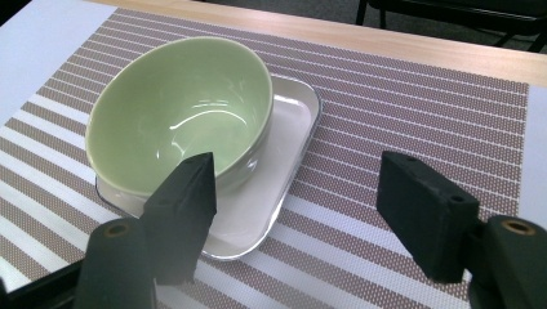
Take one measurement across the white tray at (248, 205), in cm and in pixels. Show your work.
Real size ≈ 14.8 cm
Opposite edges: (221, 259), (304, 83)
Size in the image = √((304 − 221)² + (259 − 83)²) = 195 px
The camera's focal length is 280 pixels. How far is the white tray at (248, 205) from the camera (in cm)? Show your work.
Depth = focal length × real size ÷ size in the image = 280 × 14.8 ÷ 195 = 21.3 cm
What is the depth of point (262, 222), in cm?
19.7
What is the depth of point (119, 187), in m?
0.152
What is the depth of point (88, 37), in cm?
34.4
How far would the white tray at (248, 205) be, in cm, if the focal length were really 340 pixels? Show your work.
Depth = focal length × real size ÷ size in the image = 340 × 14.8 ÷ 195 = 25.8 cm
